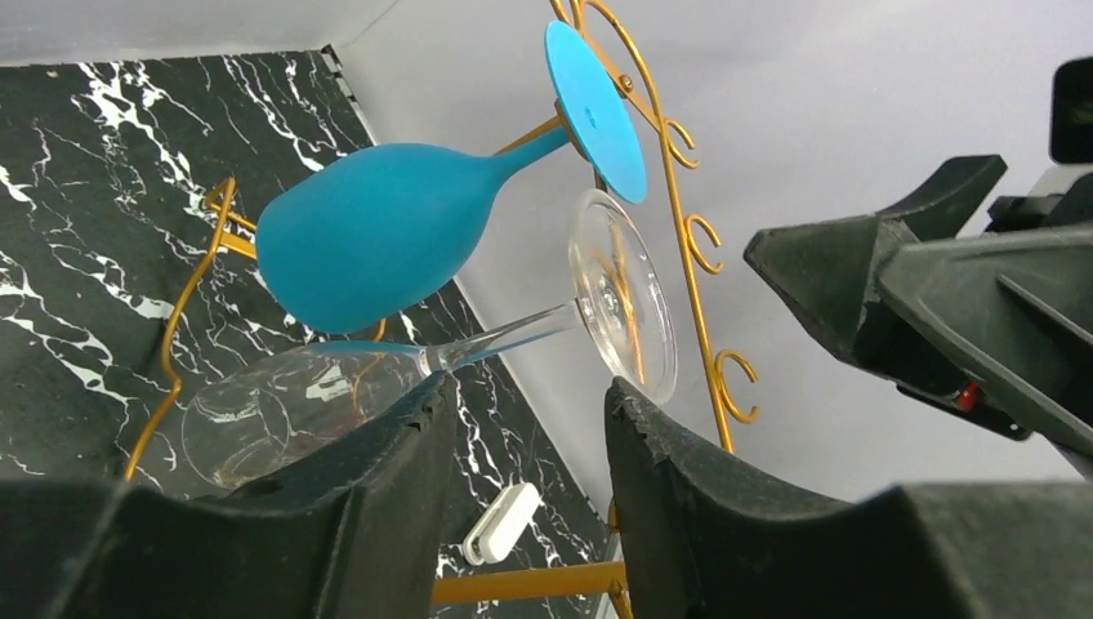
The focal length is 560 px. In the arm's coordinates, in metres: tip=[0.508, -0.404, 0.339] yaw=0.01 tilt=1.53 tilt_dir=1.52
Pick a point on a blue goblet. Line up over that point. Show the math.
Blue goblet: at (370, 232)
Going straight down, the gripper lands at: (57, 542)
Error right in the image ≈ -0.008 m (measured in the arm's xy plane; from this camera angle, the point appears right of the landing spot)
Error up in the image ≈ 0.090 m
Image right, in the arm's axes = (cos(yaw), sin(yaw)) = (cos(0.01), sin(0.01)) = (1.000, 0.010)
Image up, in the arm's axes = (-sin(yaw), cos(yaw)) = (-0.010, 1.000)
Move = error right · image right + error up · image up = -0.008 · (1.000, 0.010) + 0.090 · (-0.010, 1.000) = (-0.009, 0.090) m
Target = tip + move = (0.508, -0.404) + (-0.009, 0.090) = (0.499, -0.314) m
Length of the move = √((-0.009)² + 0.090²) = 0.090 m
Lined up before moving (within 0.02 m)? 0.090 ≥ 0.02, so no
